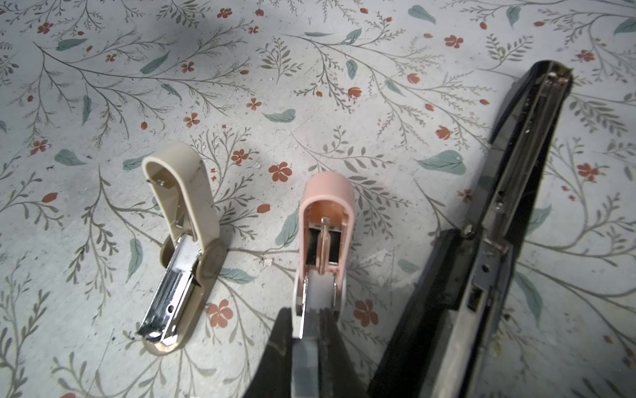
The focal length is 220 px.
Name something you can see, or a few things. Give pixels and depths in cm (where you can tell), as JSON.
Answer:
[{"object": "pink stapler", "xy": [327, 206]}, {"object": "staples", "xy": [305, 360], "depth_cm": 8.2}]

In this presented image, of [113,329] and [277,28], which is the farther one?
[277,28]

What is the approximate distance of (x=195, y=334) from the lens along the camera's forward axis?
0.134 metres

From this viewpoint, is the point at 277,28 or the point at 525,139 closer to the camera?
the point at 525,139

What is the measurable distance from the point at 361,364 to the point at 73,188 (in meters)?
0.239

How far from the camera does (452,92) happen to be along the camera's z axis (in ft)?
0.616

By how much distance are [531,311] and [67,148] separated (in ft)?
1.161

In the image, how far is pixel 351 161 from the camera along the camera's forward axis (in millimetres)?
170

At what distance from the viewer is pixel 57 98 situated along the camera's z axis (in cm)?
21.3

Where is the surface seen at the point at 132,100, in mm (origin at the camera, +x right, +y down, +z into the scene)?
(-160, -80, 206)

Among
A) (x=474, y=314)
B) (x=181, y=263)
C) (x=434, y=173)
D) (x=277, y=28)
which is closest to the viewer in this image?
(x=474, y=314)

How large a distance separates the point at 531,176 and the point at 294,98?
0.170m

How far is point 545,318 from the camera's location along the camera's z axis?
0.126m

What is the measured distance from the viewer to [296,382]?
0.080m

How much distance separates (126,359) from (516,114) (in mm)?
282

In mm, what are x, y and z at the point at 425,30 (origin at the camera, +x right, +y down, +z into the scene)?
(117, -148, 217)

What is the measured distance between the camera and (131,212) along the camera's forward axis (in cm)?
16.5

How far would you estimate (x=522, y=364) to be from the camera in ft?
0.392
